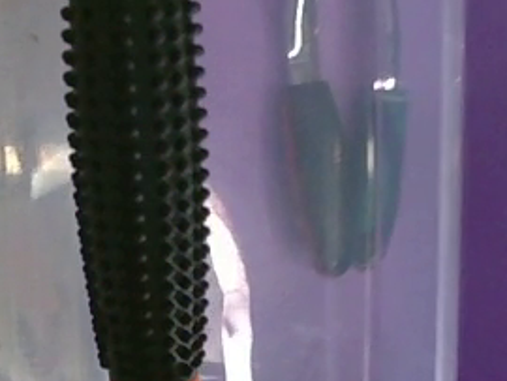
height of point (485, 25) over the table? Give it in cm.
1.6 centimetres

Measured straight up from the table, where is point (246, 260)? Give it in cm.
0.0 centimetres

